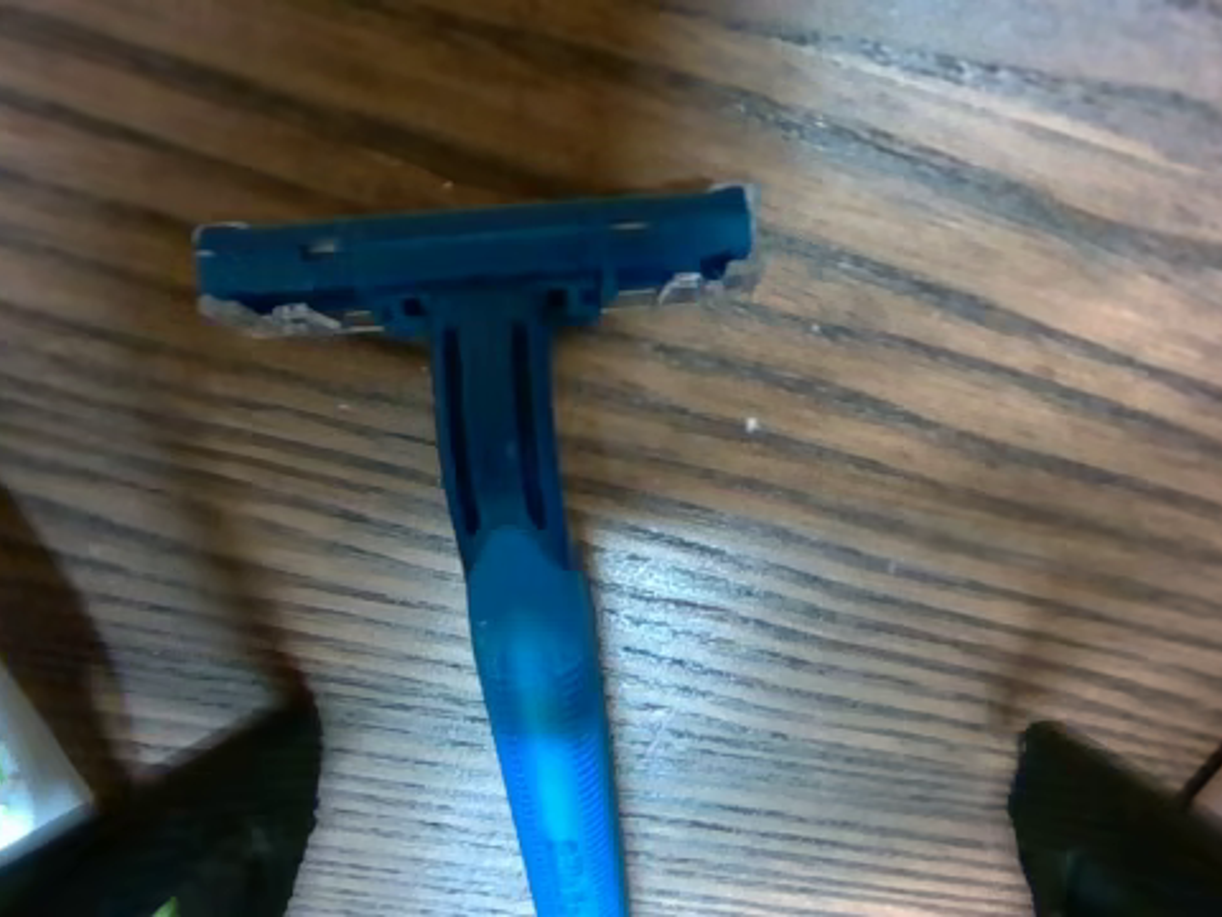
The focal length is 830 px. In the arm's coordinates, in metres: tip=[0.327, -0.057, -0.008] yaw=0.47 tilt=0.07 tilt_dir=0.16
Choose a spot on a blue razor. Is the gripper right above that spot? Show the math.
Blue razor: at (464, 281)
Going straight down, the gripper lands at: (651, 734)
Offset right in the image ≈ -0.015 m
Offset up in the image ≈ 0.057 m
Image right, in the arm's axes = (cos(yaw), sin(yaw)) = (cos(0.47), sin(0.47)) = (0.892, 0.453)
Image up, in the arm's axes = (-sin(yaw), cos(yaw)) = (-0.453, 0.892)
Move = offset right × image right + offset up × image up = -0.015 × (0.892, 0.453) + 0.057 × (-0.453, 0.892) = (-0.039, 0.044) m
New position = tip + move = (0.327, -0.057) + (-0.039, 0.044) = (0.288, -0.013) m
Length of the move = √((-0.039)² + 0.044²) = 0.059 m
Lined up (within 0.02 m)? 0.059 ≥ 0.02, so no
